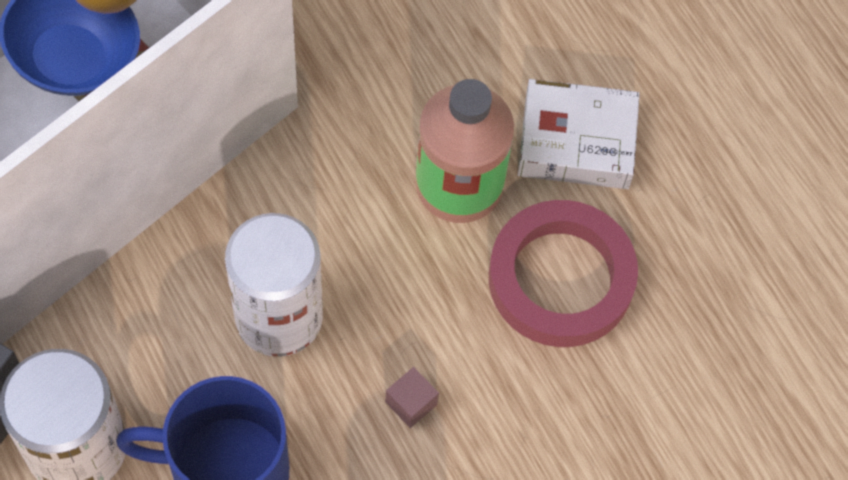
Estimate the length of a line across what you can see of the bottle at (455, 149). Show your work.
Physical size ~ 6.7 cm
Edges: (418, 147), (509, 154)
Apparent size = sqrt((509 - 418)**2 + (154 - 147)**2) = 91 px
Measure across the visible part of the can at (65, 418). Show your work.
Physical size ~ 7.2 cm
Edges: (12, 439), (114, 400)
Apparent size = sqrt((114 - 12)**2 + (439 - 400)**2) = 109 px
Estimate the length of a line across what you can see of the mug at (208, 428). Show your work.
Physical size ~ 10.9 cm
Edges: (127, 428), (285, 428)
Apparent size = 285 - 127 = 158 px
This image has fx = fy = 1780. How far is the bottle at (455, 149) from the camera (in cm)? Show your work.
Depth = focal length * physical size / apparent size = 1780 * 6.7 / 91 = 131.1 cm
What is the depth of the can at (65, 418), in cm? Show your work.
Depth = focal length * physical size / apparent size = 1780 * 7.2 / 109 = 117.6 cm
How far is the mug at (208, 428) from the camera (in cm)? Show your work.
Depth = focal length * physical size / apparent size = 1780 * 10.9 / 158 = 122.8 cm
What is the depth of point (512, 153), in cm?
141.2
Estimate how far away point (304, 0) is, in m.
1.461
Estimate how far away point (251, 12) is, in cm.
123.9
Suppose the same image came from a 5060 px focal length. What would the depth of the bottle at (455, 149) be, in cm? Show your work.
Depth = focal length * physical size / apparent size = 5060 * 6.7 / 91 = 372.5 cm
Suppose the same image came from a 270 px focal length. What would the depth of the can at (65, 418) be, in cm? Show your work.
Depth = focal length * physical size / apparent size = 270 * 7.2 / 109 = 17.8 cm
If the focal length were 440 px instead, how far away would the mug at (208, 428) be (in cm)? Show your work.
Depth = focal length * physical size / apparent size = 440 * 10.9 / 158 = 30.4 cm
